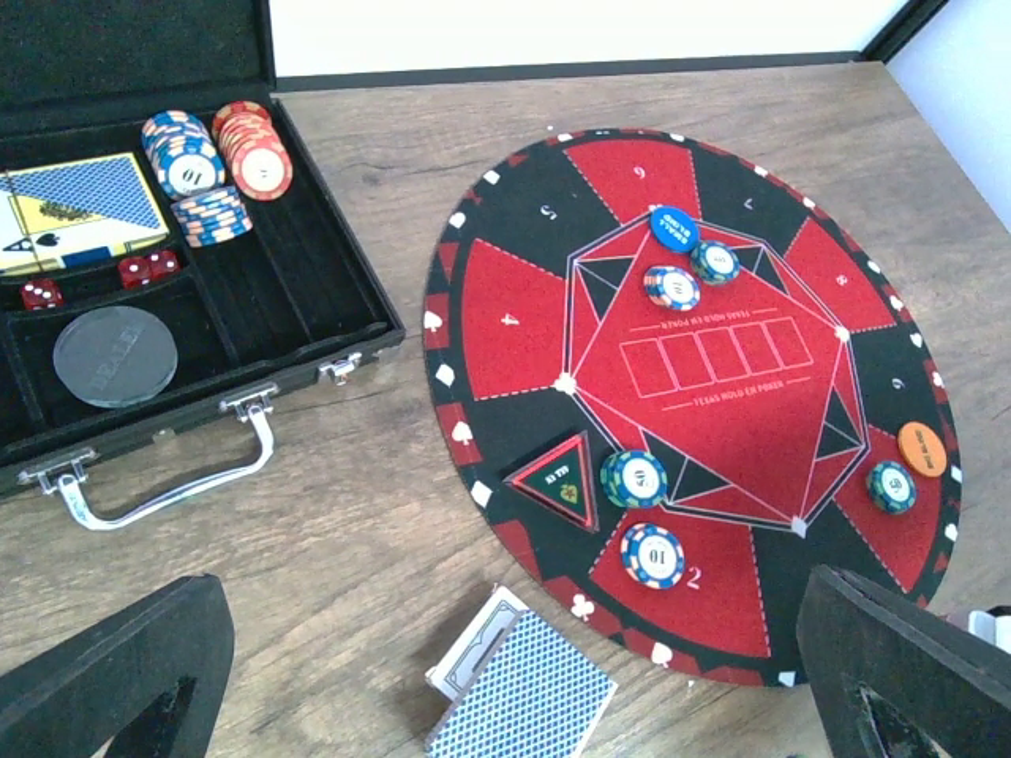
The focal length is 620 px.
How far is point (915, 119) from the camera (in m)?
0.773
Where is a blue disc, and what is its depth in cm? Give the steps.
Pixel: (672, 225)
Edge pixels: (655, 210), (692, 246)
Size in the image = sqrt((692 - 655)**2 + (246 - 210)**2) = 52 px
Actual size ~ 4.6 cm
Distance = focal length * actual size / size in the image = 620 * 4.6 / 52 = 54.8 cm
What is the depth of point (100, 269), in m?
0.366
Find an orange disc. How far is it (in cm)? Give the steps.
Pixel: (921, 446)
Edge pixels: (904, 425), (940, 473)
Size in the image = sqrt((940 - 904)**2 + (473 - 425)**2) = 60 px
Actual size ~ 4.9 cm
Distance = focal length * actual size / size in the image = 620 * 4.9 / 60 = 50.6 cm
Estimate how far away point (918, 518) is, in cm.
50.1
